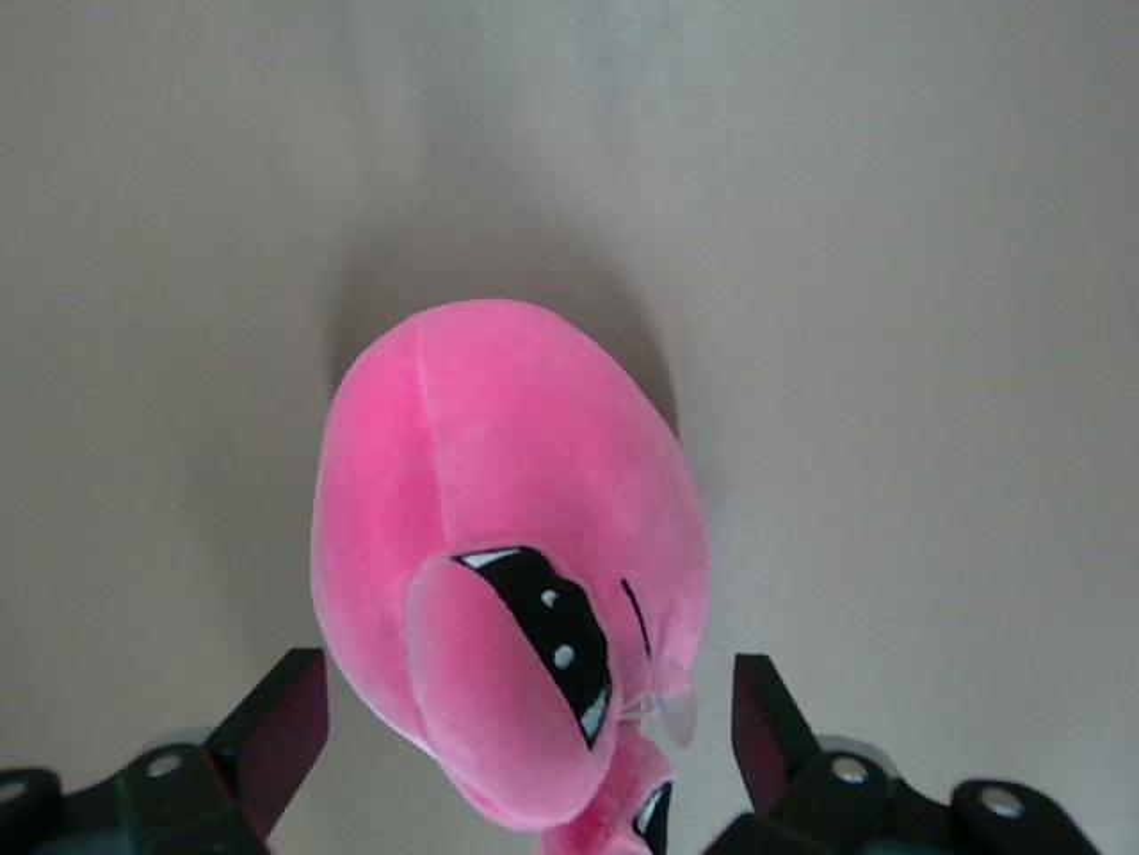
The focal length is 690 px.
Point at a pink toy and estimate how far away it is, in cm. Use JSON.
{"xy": [511, 553], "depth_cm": 18.8}
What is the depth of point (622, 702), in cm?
19.3
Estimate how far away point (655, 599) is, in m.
0.22
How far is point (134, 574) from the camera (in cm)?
34.2
